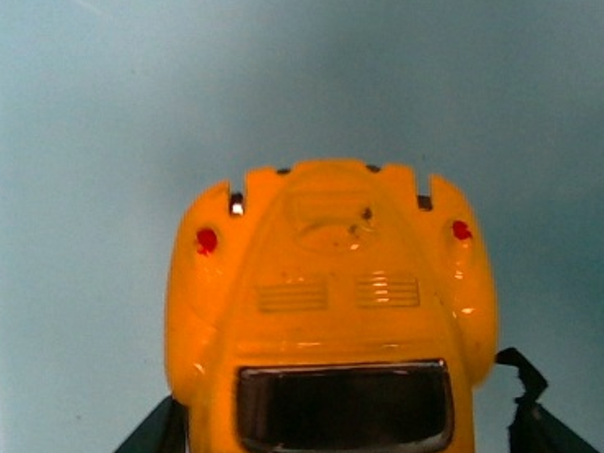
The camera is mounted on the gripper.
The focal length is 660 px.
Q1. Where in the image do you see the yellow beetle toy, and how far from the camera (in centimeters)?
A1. 329,401, 7.9 cm

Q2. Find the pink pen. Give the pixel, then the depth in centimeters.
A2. Not in this picture.

